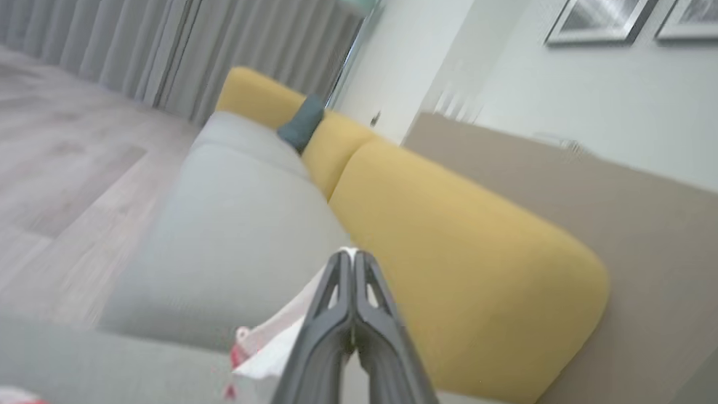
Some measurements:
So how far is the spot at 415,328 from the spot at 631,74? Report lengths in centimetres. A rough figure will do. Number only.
118
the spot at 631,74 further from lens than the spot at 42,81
No.
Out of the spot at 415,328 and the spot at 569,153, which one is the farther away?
spot at 569,153
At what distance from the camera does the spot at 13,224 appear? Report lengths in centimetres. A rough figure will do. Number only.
96
